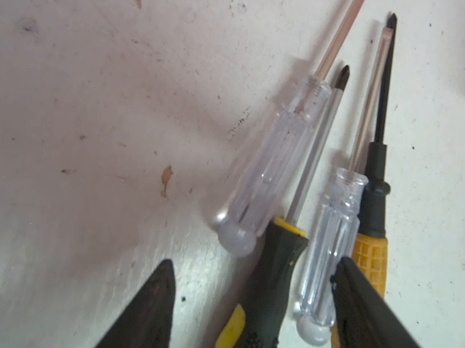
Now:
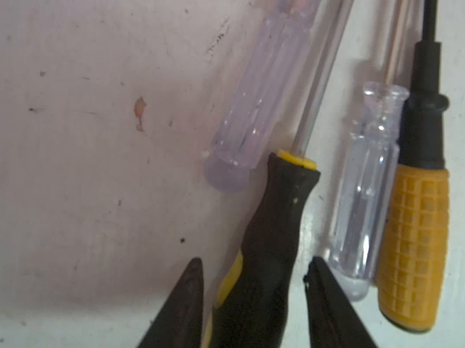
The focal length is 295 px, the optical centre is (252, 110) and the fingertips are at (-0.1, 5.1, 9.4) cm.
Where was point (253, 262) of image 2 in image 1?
[255, 318]
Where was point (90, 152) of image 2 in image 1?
[113, 215]
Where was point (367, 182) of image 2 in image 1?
[334, 246]
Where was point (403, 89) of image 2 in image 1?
[364, 178]
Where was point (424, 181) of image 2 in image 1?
[374, 246]
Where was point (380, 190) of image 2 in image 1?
[344, 252]
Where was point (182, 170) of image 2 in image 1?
[194, 234]
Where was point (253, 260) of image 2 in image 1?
[254, 317]
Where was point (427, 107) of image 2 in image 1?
[377, 191]
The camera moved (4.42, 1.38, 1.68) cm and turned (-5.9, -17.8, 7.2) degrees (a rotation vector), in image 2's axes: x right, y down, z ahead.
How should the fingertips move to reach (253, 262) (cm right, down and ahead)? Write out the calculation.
Same point in image 1: (255, 318)
Lens distortion: small
Without the rotation = (255, 318) rotated by (5.9, 17.8, -7.2) degrees = (371, 279)
Shift in x = 371 − 253 = 118 px
Pixels from centre = 371 − 252 = 119 px
Depth = (focal length × move right − pixels from centre × move ahead) / shift = (295 × 4.42 − 119 × 1.68) / 118 = (1303.9 − 199.92) / 118 = 1103.98 / 118 = 9.4 cm
Right of the camera ≈ 0.0 cm
Down from the camera ≈ 4.5 cm
Offset = (right, down, depth) − fingertips = (0.0, 4.5, 9.4) − (-0.1, 5.1, 9.4) = (0.1, -0.6, 0.0) cm
Between the fingers? yes
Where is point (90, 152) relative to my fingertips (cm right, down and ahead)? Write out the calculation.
Same point in image 1: (113, 215)
Lens distortion: small
Without the rotation = (113, 215) rotated by (5.9, 17.8, -7.2) degrees = (226, 184)
Shift in x = 226 − 90 = 136 px
Pixels from centre = 226 − 252 = -26 px
Depth = (focal length × move right − pixels from centre × move ahead) / shift = (295 × 4.42 − (-26) × 1.68) / 136 = (1303.9 − (-43.68)) / 136 = 1347.58 / 136 = 9.9 cm
Right of the camera = (x − centre x) × depth / focal length = (90 − 252) × 9.9 / 295 = -5.4 cm
Down from the camera = (y − centre y) × depth / focal length = (152 − 110) × 9.9 / 295 = 1.4 cm
Offset = (right, down, depth) − fingertips = (-5.4, 1.4, 9.9) − (-0.1, 5.1, 9.4) = (-5.3, -3.7, 0.5) cm
Between the fingers? no
